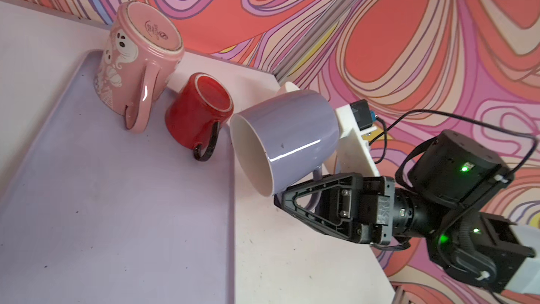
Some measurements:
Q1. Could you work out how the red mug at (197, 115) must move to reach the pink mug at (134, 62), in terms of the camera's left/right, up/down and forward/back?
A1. Left: 0.064 m, up: 0.043 m, back: 0.072 m.

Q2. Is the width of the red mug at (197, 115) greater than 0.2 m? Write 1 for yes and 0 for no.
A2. 0

